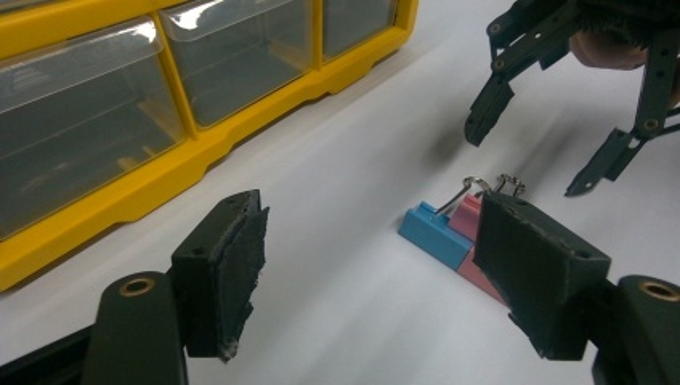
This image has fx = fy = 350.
Question: Okay, so there's the blue clip. Is the yellow case @ (36, 28) closer to the camera than that, or farther?
Answer: closer

Question: in this photo, which way does the blue clip have to slide to end up at the yellow organizer @ (145, 81): right or left?
Answer: left

Question: Horizontally in the photo, is the path from the yellow case @ (36, 28) to the blue clip to the right or to the left?
Answer: right

